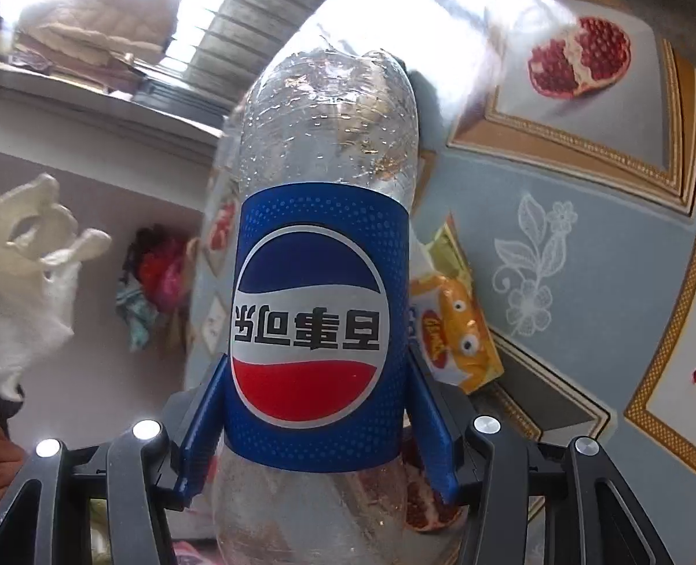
Question: Which is nearer to us in this shot, the spot at pixel (x=217, y=94) or the spot at pixel (x=492, y=399)?
Options: the spot at pixel (x=492, y=399) | the spot at pixel (x=217, y=94)
Answer: the spot at pixel (x=492, y=399)

Question: How much further away from here is the spot at pixel (x=117, y=119) than the spot at pixel (x=362, y=364)?
Options: 214.1 cm | 44.5 cm | 97.6 cm
Answer: 97.6 cm

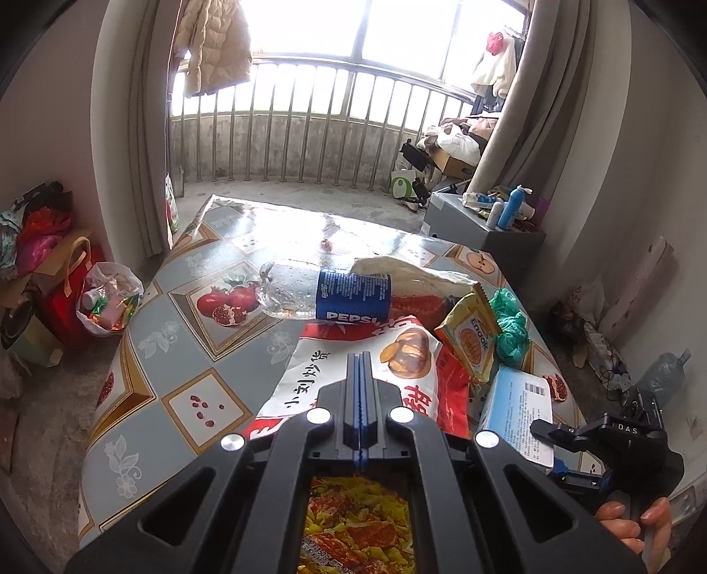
Question: Which is nearer to us in this shot, the spot at pixel (x=499, y=161) or the spot at pixel (x=303, y=315)?
Options: the spot at pixel (x=303, y=315) | the spot at pixel (x=499, y=161)
Answer: the spot at pixel (x=303, y=315)

Question: How much further away from here is the spot at pixel (x=449, y=143) than the spot at pixel (x=468, y=322)?
Options: 60.3 cm | 99.9 cm
Answer: 99.9 cm

